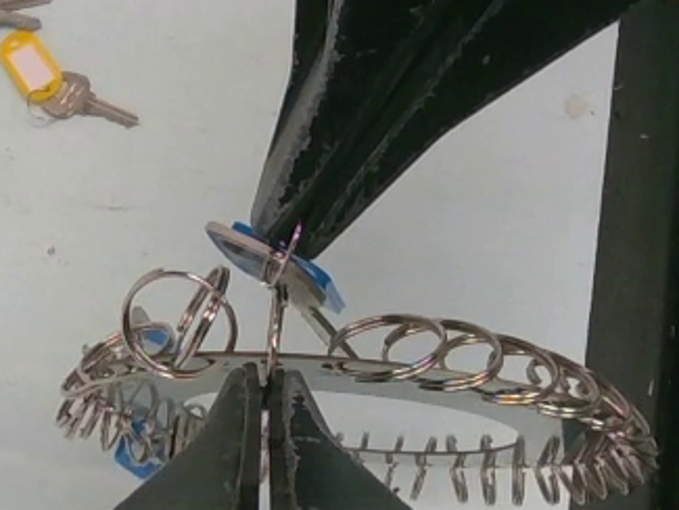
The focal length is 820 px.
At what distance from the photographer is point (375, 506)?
0.09 metres

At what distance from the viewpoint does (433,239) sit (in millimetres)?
375

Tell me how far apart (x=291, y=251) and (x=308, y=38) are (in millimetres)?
37

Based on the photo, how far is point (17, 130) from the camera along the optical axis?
40.5 cm

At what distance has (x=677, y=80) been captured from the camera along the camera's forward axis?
40.5cm

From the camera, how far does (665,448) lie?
13.54 inches

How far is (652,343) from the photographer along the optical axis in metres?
0.36

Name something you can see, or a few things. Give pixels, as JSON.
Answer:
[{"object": "keyring", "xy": [479, 368]}]

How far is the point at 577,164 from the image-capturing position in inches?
15.18

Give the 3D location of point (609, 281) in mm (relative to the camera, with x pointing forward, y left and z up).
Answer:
(368, -118, -12)

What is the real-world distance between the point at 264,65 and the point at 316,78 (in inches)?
11.73

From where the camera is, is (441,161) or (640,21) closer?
(441,161)

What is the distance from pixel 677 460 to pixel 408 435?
10.9 centimetres

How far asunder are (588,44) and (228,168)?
0.601 ft

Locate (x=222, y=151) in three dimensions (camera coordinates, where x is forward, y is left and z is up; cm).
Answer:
(39.5, 5.7, 5.0)

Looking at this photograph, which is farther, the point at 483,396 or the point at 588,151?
the point at 588,151

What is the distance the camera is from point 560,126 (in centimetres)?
39.2
